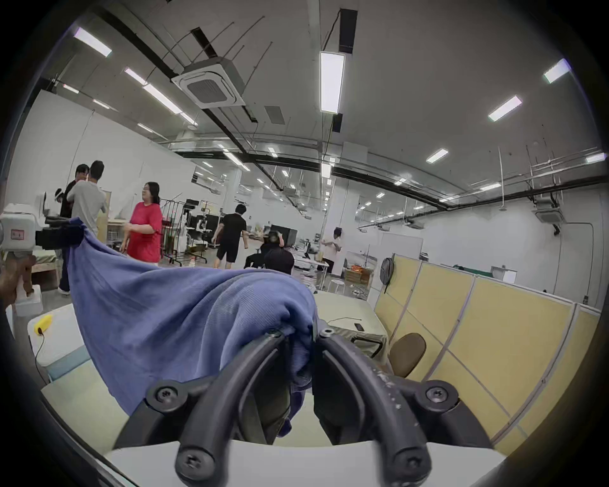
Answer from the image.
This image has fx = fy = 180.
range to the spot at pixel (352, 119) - 474.3 centimeters
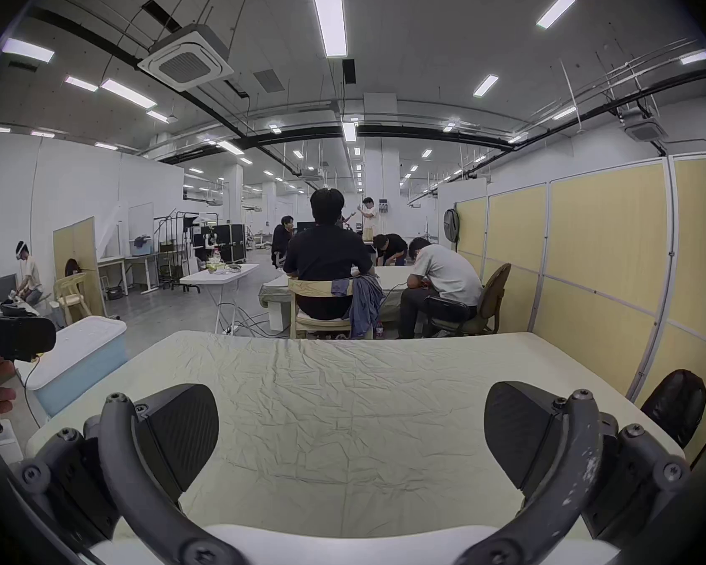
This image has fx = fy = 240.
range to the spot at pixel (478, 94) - 479.5 centimeters
